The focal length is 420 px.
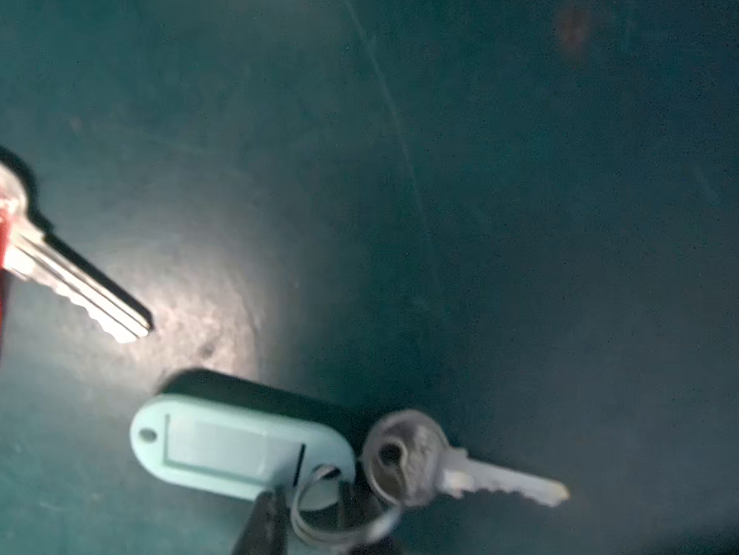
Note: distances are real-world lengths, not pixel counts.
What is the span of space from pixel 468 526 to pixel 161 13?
4.70 inches

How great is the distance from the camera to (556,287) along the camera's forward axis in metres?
0.091

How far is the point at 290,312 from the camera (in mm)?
88

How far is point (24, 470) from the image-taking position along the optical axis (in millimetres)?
91

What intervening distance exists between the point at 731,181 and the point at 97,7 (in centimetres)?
12.0

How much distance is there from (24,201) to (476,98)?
92 millimetres

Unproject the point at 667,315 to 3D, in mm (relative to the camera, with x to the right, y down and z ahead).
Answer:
(56, 7, 94)

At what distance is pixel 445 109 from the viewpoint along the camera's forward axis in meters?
0.082

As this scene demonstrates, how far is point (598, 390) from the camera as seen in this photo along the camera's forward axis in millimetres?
97

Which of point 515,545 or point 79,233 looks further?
point 515,545

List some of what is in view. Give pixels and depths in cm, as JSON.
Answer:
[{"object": "pale grey-tagged key", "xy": [236, 449], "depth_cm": 8.8}]

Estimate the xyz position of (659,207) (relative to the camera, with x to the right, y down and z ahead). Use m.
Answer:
(0.052, -0.012, 0.089)

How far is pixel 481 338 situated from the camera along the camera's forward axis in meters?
0.093

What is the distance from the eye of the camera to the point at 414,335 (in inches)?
3.61

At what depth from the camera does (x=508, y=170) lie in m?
0.086

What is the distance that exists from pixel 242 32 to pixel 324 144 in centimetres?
2.4

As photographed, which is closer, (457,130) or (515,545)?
(457,130)

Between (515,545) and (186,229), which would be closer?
(186,229)
